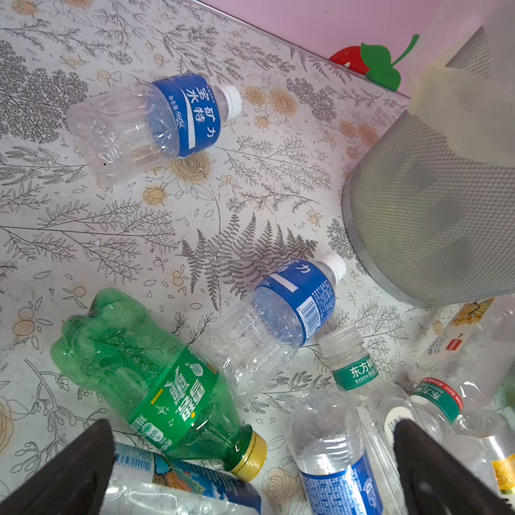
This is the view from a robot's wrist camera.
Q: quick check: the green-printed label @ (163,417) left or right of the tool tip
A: left
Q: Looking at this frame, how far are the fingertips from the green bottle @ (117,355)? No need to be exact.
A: 5 in
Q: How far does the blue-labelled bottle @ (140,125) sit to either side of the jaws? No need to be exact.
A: left by 4 in
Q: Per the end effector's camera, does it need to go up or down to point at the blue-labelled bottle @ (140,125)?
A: up
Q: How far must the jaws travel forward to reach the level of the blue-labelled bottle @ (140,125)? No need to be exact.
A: 8 in
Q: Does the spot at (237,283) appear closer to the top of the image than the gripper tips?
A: yes
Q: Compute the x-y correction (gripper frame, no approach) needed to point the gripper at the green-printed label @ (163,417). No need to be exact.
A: left by 2 in / down by 3 in
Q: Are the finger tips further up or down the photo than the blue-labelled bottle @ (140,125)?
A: down
